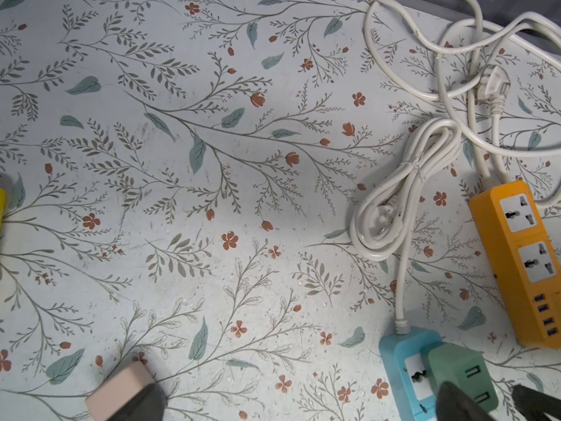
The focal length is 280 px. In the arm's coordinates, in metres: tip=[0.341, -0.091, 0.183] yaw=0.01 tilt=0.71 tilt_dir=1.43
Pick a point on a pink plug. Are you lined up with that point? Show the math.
Pink plug: at (117, 392)
Where the gripper would land if lowered vertically: (272, 345)
Gap right in the image ≈ -0.120 m
Gap up in the image ≈ -0.028 m
Image right, in the arm's axes = (cos(yaw), sin(yaw)) = (cos(0.01), sin(0.01)) = (1.000, 0.010)
Image up, in the arm's axes = (-sin(yaw), cos(yaw)) = (-0.010, 1.000)
Move = gap right × image right + gap up × image up = -0.120 × (1.000, 0.010) + (-0.028) × (-0.010, 1.000) = (-0.120, -0.029) m
Goal = tip + move = (0.341, -0.091) + (-0.120, -0.029) = (0.221, -0.120) m
Distance to move = √((-0.120)² + (-0.029)²) = 0.123 m
Lined up (within 0.02 m)? 0.123 ≥ 0.02, so no
